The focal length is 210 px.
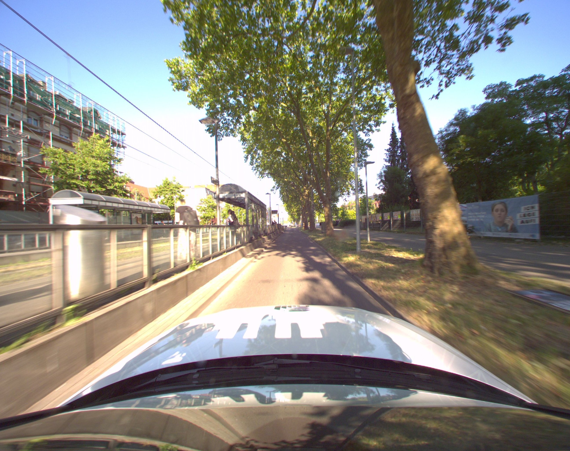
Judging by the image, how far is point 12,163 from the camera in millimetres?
20470

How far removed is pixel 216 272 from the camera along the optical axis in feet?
18.9

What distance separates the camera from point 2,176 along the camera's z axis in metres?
20.2

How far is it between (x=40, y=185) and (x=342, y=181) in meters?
34.0

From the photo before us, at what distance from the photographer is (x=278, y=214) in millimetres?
35829

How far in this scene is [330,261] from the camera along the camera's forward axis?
8.46 metres

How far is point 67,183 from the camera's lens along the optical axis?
71.3 feet

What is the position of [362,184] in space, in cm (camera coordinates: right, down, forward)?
(1074, -575, 3131)

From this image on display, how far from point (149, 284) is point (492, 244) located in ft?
39.4

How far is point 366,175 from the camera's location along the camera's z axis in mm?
12363

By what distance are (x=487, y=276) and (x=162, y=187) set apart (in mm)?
44973

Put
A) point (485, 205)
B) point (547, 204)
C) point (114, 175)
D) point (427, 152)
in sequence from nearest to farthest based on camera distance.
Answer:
1. point (427, 152)
2. point (547, 204)
3. point (485, 205)
4. point (114, 175)

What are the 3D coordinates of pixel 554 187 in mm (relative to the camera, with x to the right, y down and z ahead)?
(11098, -1534, 8927)

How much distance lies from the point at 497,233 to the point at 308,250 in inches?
355

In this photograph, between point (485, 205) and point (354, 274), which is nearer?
point (354, 274)

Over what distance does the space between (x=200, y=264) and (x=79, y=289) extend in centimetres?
248

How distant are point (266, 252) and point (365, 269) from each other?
20.9 feet

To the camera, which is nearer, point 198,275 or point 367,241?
point 198,275

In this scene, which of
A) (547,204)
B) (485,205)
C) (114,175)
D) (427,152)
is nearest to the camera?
(427,152)

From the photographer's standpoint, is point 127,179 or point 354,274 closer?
point 354,274

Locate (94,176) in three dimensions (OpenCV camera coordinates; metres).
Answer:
(-20.81, -5.07, 22.78)

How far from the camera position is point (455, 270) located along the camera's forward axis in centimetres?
407

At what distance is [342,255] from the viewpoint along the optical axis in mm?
8476
